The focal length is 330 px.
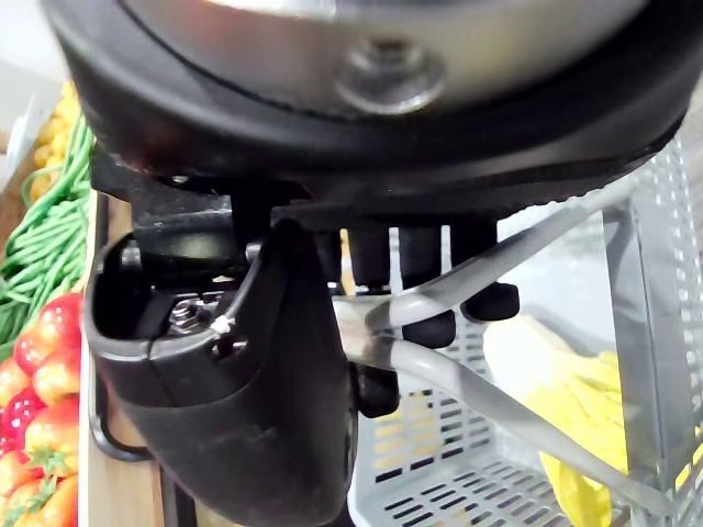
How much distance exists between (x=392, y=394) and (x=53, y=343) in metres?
0.428

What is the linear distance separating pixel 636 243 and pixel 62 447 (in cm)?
50.1

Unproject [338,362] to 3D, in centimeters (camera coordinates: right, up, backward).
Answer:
(-0.5, -2.3, -8.2)

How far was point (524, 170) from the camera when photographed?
6.1 cm

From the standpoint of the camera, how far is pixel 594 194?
13.8 centimetres

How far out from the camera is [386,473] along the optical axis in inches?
11.99

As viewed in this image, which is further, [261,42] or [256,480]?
[256,480]

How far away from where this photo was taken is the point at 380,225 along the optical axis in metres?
0.089

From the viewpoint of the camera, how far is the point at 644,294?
0.166 m

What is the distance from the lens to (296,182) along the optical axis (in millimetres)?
60

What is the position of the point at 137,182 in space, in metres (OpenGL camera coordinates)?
(-0.040, 0.015, -0.060)

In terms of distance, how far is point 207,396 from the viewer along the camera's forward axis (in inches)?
1.97

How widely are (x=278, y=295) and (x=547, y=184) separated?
57 millimetres

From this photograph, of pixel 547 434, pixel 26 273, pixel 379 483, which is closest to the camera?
pixel 547 434

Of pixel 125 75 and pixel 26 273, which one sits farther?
pixel 26 273

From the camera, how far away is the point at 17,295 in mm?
486

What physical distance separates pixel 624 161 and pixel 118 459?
43.9 centimetres

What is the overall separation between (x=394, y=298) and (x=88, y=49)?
0.087 meters

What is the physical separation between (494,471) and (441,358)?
27.1 cm

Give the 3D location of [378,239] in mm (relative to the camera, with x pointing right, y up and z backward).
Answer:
(7, 10, -112)

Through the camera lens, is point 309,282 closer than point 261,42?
No

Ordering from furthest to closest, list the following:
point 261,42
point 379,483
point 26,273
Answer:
point 26,273 > point 379,483 > point 261,42

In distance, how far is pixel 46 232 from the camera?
48.9 centimetres
